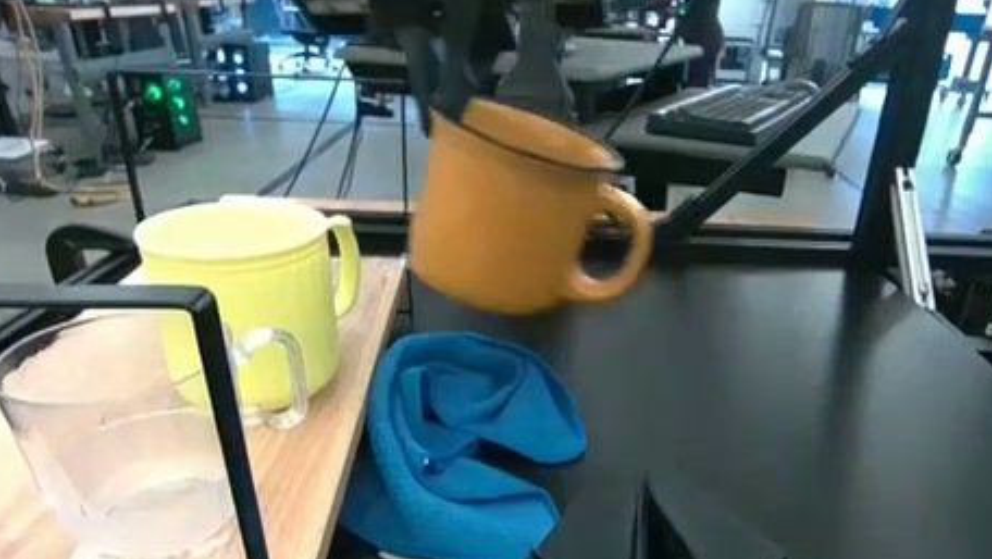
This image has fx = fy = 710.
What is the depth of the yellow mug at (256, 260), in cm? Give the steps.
True span ≈ 10.0 cm
Opposite edges: (213, 203), (336, 367)
Span in pixels = sqrt((336 - 213)^2 + (367 - 203)^2) = 205 px
Distance from the camera = focal length * true span / span in pixels = 710 * 10.0 / 205 = 34.6 cm
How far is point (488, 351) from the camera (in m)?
0.461
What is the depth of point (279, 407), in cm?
33.8
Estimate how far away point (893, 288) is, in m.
0.679
